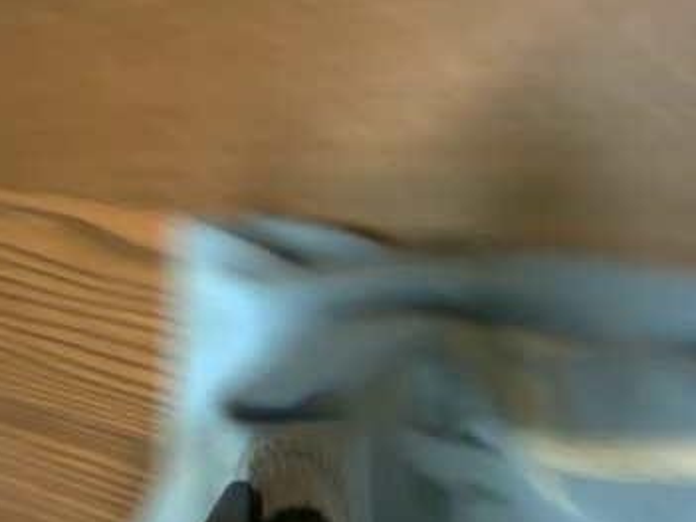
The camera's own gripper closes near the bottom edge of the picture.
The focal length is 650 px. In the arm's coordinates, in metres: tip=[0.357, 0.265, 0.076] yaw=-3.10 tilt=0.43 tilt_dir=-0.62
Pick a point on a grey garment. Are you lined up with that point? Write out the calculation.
Grey garment: at (623, 501)
Going straight down, the gripper lands at: (371, 365)
Offset right in the picture ~ 0.062 m
Offset up in the picture ~ -0.027 m
Picture right, in the arm's axes = (cos(yaw), sin(yaw)) = (cos(-3.10), sin(-3.10)) = (-0.999, -0.042)
Picture up, in the arm's axes = (-sin(yaw), cos(yaw)) = (0.042, -0.999)
Move = offset right * picture right + offset up * picture up = 0.062 * (-0.999, -0.042) + (-0.027) * (0.042, -0.999) = (-0.063, 0.024) m
Goal = tip + move = (0.357, 0.265) + (-0.063, 0.024) = (0.294, 0.289) m
Distance to move = sqrt((-0.063)**2 + 0.024**2) = 0.067 m
Lined up (within 0.02 m)? 0.067 >= 0.02, so no
